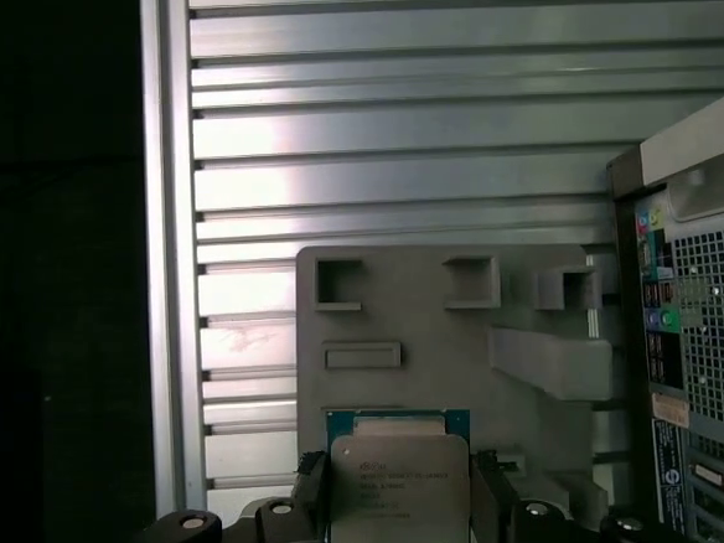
Q: Looking at this photo, what's the depth of the grey plastic tray near (x=445, y=335)? Roughly is fine.
A: 36 cm
Q: nearer the camera? the surface at (x=651, y=52) or the cpu near (x=398, y=497)
A: the cpu near (x=398, y=497)
Q: What's the range from the camera to the surface at (x=701, y=20)? Roughly is fine.
A: 38 cm
Q: In this image, is the surface at (x=97, y=417) over 300 cm away from the camera?
A: no
Q: Which lies at a shorter distance from the camera: the surface at (x=384, y=44) or the surface at (x=60, y=459)?
A: the surface at (x=384, y=44)
